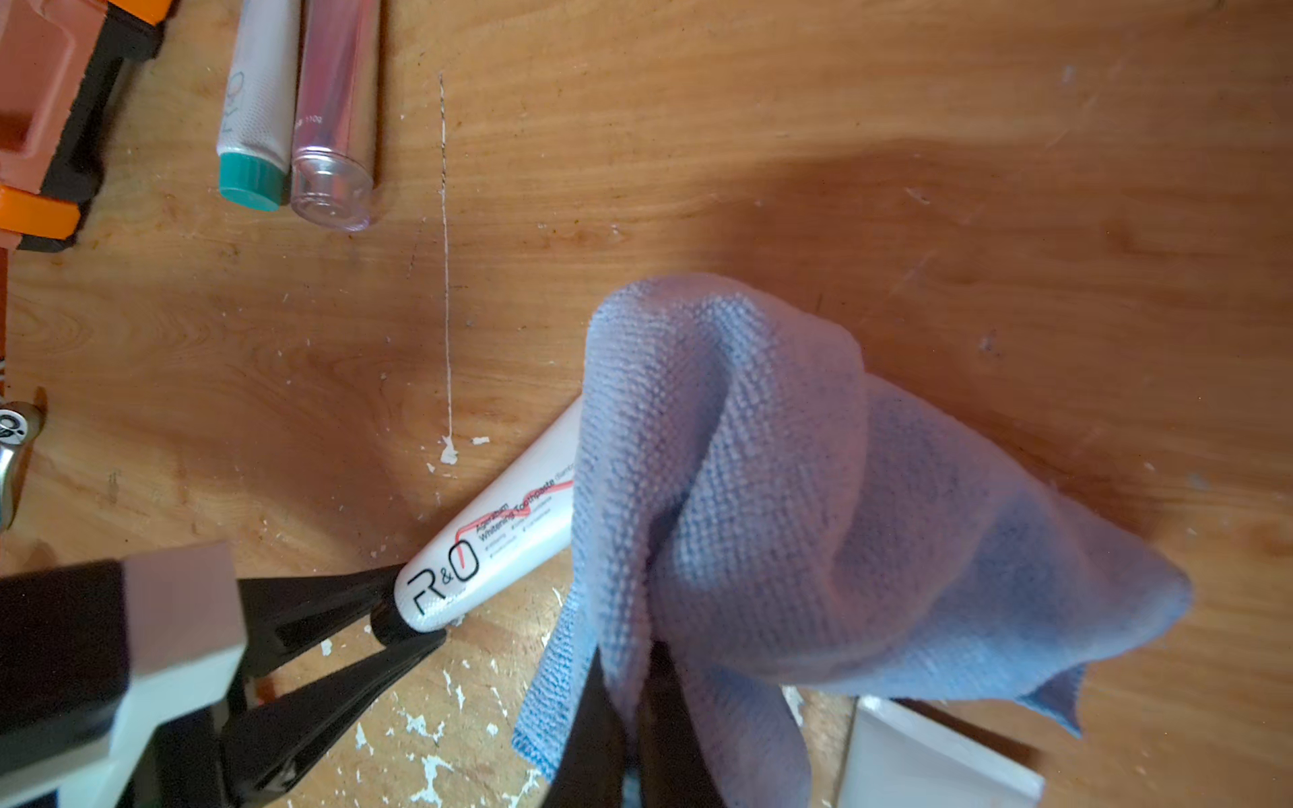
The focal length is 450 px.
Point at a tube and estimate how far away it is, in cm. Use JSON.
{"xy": [509, 531], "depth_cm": 18.2}
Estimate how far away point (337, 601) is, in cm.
19.1
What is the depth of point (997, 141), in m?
0.141
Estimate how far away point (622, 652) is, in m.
0.070
